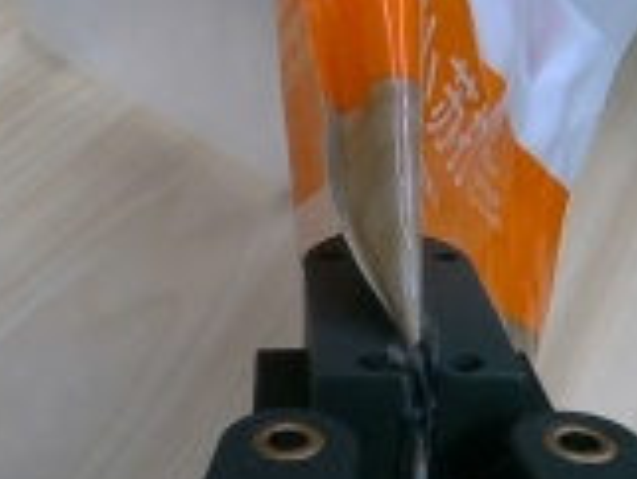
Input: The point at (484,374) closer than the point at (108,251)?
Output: yes
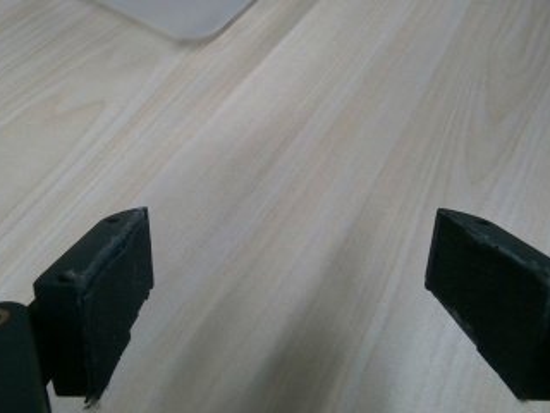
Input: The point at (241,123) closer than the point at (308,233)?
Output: no
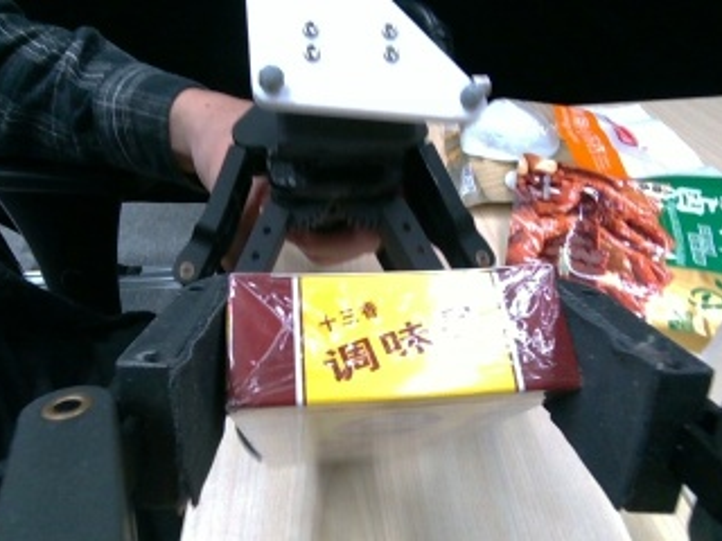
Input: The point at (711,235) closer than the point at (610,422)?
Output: no
